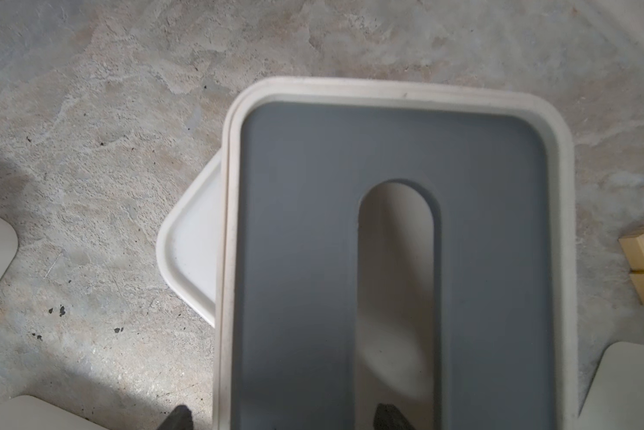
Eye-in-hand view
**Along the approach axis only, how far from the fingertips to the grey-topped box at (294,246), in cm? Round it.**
3cm

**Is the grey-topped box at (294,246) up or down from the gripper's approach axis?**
up

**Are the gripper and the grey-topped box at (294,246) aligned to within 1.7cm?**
no

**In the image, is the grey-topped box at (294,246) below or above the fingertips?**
above

